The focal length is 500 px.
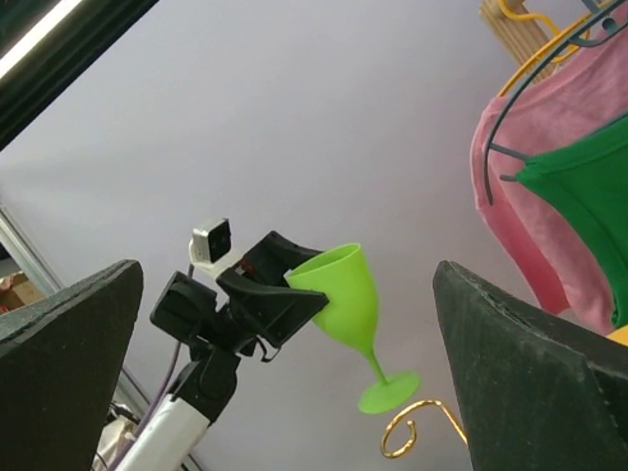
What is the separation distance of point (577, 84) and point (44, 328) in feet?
1.935

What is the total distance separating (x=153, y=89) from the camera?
0.832 meters

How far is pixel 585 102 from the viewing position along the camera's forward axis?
0.544 meters

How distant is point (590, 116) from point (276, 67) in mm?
472

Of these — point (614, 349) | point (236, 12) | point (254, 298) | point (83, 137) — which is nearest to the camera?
point (614, 349)

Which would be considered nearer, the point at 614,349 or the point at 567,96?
the point at 614,349

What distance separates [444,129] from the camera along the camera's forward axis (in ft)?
2.582

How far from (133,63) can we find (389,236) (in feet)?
1.726

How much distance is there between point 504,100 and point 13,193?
2.777 ft

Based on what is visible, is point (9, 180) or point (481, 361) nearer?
point (481, 361)

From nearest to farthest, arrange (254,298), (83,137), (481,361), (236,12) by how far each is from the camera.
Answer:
(481,361)
(254,298)
(236,12)
(83,137)

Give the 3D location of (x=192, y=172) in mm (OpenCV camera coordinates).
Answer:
(-211, -109, 851)

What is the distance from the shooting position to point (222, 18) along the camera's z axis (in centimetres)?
79.6

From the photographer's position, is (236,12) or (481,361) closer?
(481,361)

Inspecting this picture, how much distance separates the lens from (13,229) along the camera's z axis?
0.896 metres

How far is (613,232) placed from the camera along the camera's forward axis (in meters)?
0.506

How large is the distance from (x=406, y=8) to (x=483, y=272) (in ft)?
1.449

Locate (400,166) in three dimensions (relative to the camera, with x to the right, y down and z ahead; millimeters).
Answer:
(140, -113, 807)

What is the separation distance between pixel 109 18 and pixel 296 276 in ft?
9.411

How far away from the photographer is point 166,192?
2.832ft

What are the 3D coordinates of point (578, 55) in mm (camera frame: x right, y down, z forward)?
(286, -195, 526)

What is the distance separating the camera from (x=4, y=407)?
8.4 cm

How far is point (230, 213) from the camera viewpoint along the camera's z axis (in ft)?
2.808
